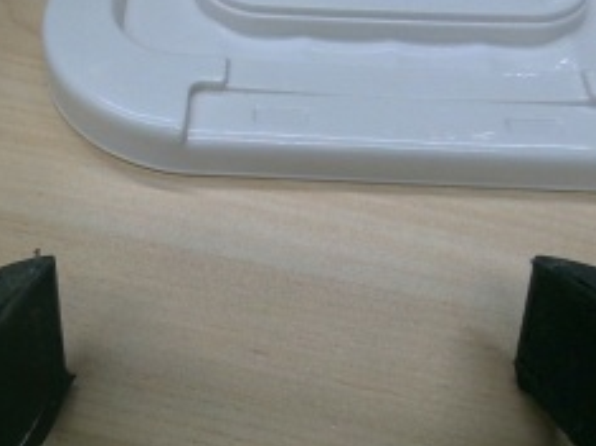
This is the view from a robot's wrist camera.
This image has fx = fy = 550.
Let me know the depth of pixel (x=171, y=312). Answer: 0.10m
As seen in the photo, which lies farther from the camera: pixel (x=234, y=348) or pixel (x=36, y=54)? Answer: pixel (x=36, y=54)
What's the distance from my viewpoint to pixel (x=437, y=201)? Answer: 0.12m
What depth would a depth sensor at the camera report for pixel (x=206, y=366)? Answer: 0.10m
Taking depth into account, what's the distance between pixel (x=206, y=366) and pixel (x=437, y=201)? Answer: 0.06m
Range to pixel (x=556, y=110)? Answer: 0.12m
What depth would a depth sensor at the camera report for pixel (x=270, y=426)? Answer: 0.09m
